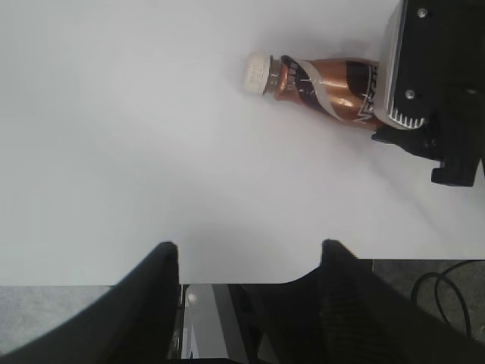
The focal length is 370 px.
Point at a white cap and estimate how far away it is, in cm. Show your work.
Pixel: (258, 62)
Opposite edges: (253, 92), (260, 54)
Apparent size = √((260 - 253)² + (92 - 54)²) = 39 px
Actual size ≈ 3.1 cm
Depth = focal length · actual size / apparent size = 370 · 3.1 / 39 = 29.4 cm
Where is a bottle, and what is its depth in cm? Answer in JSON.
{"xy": [337, 87], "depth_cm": 30.1}
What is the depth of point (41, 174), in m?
0.316
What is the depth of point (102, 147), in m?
0.322
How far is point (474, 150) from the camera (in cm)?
20.9
